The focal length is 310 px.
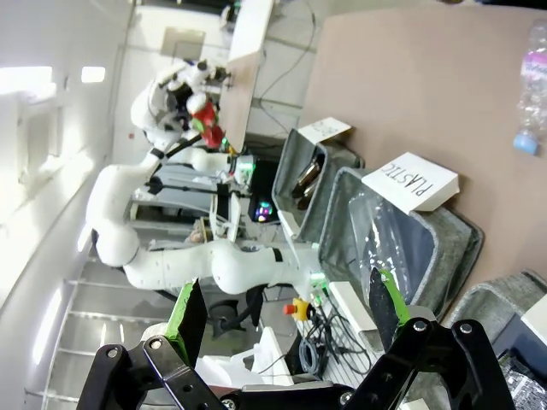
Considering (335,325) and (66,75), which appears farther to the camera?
(66,75)

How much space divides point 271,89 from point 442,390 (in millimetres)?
2505

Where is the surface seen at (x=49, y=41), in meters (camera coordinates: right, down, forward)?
(-2.080, -1.578, 2.044)

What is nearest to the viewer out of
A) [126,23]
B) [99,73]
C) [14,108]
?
[14,108]

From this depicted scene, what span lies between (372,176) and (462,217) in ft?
0.53

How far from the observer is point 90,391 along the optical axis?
0.238ft

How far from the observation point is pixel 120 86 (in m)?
4.82

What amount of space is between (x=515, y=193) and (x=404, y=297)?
0.879ft

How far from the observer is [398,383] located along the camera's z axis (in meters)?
0.07

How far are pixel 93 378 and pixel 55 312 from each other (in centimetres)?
343.2

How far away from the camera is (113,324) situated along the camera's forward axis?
9.374ft

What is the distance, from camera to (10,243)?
178.0 cm

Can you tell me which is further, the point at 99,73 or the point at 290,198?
the point at 99,73

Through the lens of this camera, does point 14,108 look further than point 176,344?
Yes

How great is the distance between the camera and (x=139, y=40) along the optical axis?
4.65m

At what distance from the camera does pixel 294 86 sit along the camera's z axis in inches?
99.92

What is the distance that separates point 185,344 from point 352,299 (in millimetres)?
480

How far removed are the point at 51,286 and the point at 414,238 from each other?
3.35 metres

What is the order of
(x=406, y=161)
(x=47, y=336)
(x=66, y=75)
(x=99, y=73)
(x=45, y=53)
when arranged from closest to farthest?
(x=406, y=161)
(x=45, y=53)
(x=47, y=336)
(x=66, y=75)
(x=99, y=73)

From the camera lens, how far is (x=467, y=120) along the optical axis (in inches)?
15.66

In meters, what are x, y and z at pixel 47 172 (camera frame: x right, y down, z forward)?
(-2.205, -0.371, 2.468)

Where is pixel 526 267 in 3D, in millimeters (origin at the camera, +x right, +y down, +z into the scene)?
(317, 71, 294)

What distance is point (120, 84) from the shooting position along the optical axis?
4.81m
